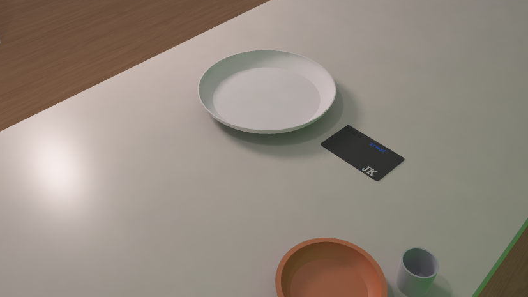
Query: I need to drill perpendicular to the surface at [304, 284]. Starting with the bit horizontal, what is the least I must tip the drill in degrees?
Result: 90
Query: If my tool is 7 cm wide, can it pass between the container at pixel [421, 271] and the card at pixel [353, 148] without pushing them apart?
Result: Yes
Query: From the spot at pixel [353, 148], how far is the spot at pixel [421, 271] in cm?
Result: 18
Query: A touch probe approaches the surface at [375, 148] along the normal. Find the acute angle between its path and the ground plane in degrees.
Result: 90
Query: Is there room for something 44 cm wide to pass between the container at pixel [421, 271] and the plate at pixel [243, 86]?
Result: No
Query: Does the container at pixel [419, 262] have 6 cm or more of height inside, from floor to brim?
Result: No
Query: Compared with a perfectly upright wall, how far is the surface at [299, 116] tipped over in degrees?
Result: 90
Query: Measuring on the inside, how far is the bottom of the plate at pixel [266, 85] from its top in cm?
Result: 2
